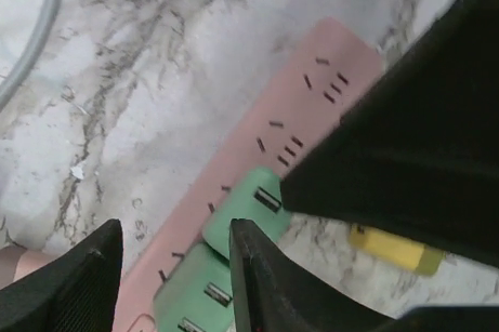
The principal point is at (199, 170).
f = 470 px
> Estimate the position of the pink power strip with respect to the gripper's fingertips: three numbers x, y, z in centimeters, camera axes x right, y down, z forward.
(7.9, -7.2, 9.9)
